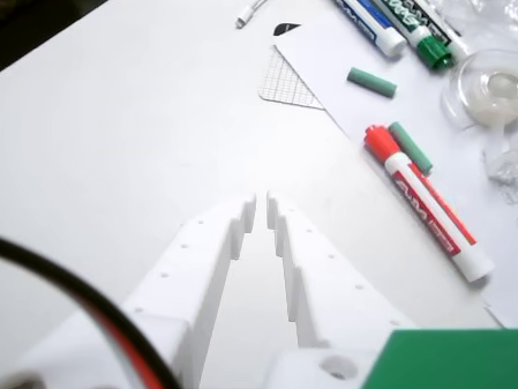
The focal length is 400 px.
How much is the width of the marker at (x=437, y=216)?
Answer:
Somewhere near 18 mm.
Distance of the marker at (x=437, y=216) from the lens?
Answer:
The marker at (x=437, y=216) sits about 268 mm away.
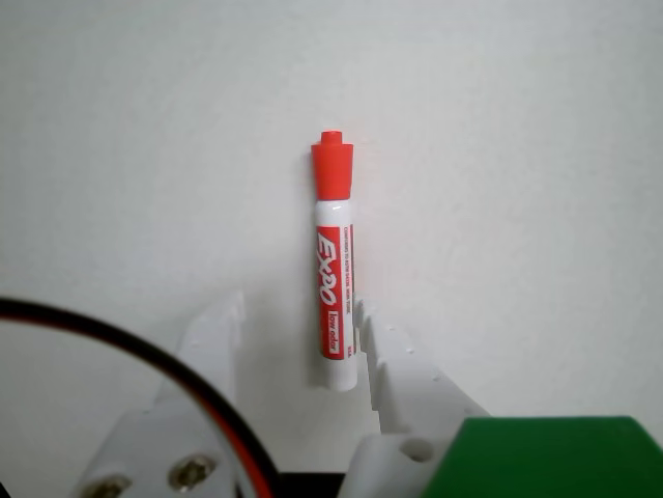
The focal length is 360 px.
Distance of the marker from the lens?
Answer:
The marker sits about 138 mm away.
